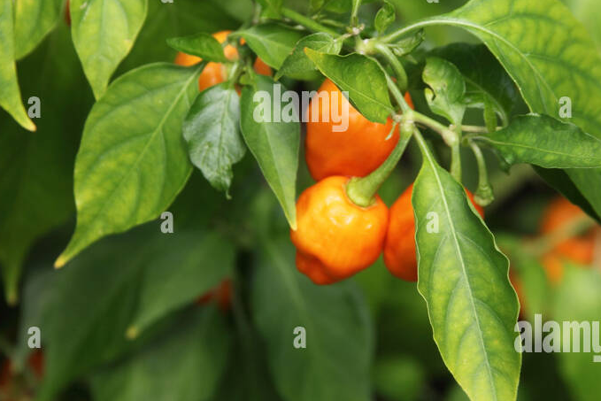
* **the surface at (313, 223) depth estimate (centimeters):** 35
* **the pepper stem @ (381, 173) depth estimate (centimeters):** 35
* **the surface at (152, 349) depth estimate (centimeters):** 51
